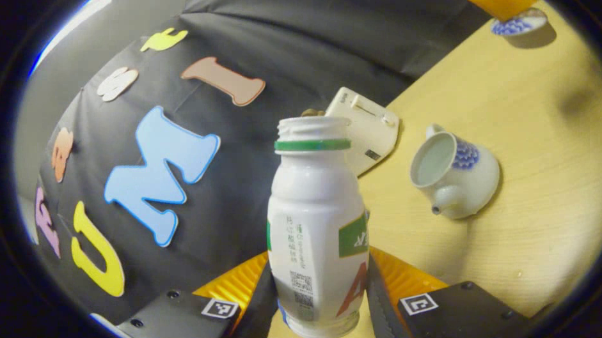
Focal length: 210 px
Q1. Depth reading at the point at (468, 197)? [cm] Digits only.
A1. 13.0

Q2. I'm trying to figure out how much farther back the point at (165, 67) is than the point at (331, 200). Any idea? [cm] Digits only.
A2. 49.6

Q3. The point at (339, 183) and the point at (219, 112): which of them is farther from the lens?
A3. point at (219, 112)

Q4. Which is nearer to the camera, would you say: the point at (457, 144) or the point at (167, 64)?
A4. point at (457, 144)

